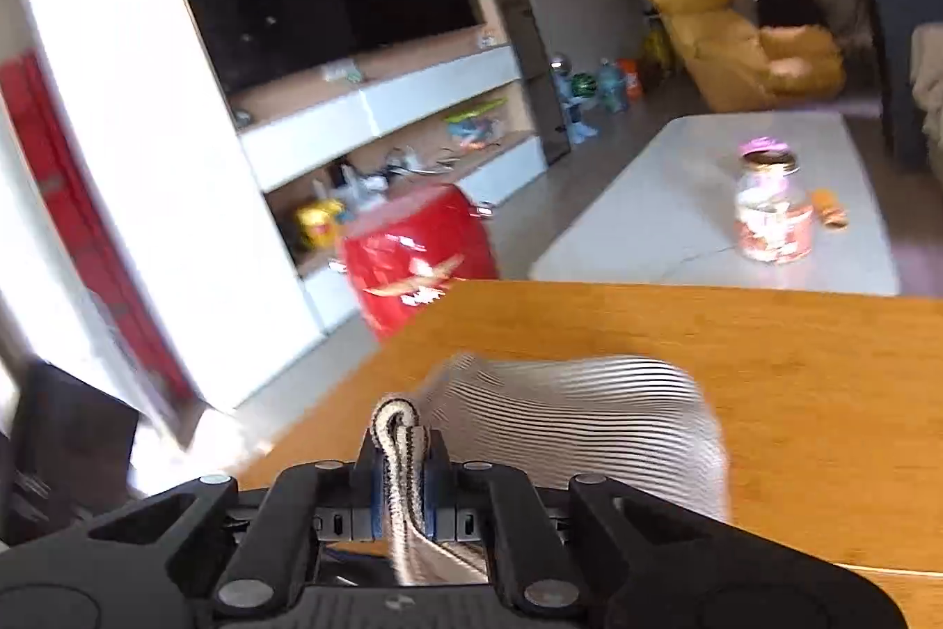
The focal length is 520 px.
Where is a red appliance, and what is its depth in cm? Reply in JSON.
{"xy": [402, 253], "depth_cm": 80.6}
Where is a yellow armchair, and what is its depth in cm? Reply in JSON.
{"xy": [742, 67], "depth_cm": 158.0}
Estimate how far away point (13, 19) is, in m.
1.162
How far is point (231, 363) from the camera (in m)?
1.640
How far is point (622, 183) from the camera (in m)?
1.042
